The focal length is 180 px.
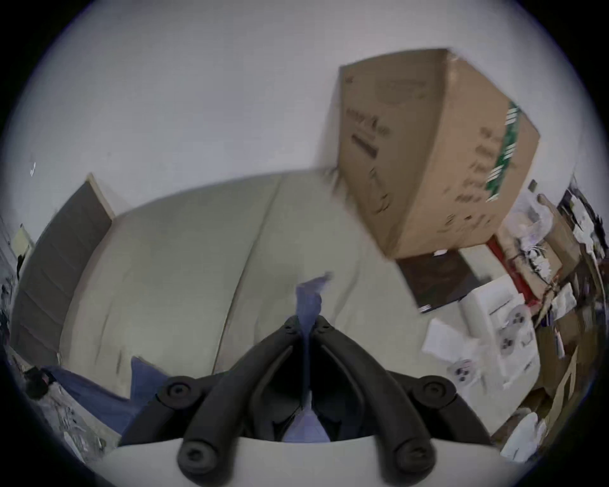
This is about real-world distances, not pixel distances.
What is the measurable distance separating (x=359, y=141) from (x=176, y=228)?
75.9 centimetres

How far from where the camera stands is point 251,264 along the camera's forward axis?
0.468 meters

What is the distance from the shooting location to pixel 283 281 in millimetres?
430

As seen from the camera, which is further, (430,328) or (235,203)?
(235,203)

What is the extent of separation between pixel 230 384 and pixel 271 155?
88.8 cm

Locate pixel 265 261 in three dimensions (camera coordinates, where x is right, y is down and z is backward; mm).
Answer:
(-104, 47, -472)

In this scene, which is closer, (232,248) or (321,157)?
(232,248)

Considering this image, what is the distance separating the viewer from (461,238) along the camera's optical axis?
42.6 centimetres

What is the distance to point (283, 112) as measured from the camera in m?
0.644

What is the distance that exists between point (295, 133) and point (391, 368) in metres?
0.902

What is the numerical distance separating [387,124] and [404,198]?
198 mm

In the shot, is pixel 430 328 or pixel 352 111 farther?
pixel 352 111

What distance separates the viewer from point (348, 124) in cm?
61.8

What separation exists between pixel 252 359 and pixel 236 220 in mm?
586

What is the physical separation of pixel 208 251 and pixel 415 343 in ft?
1.975

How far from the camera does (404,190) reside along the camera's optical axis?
354 millimetres

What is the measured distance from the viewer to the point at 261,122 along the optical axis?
0.664 metres

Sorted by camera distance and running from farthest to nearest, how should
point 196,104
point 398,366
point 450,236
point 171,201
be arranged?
1. point 171,201
2. point 196,104
3. point 450,236
4. point 398,366

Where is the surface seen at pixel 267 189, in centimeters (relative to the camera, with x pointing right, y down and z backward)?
(-15.7, -23.0, -72.8)

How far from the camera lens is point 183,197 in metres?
0.765

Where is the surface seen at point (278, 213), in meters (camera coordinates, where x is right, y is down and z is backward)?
(-0.091, -0.105, -0.610)

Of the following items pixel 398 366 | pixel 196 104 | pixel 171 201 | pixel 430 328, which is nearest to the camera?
pixel 398 366

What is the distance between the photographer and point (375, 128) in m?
0.418
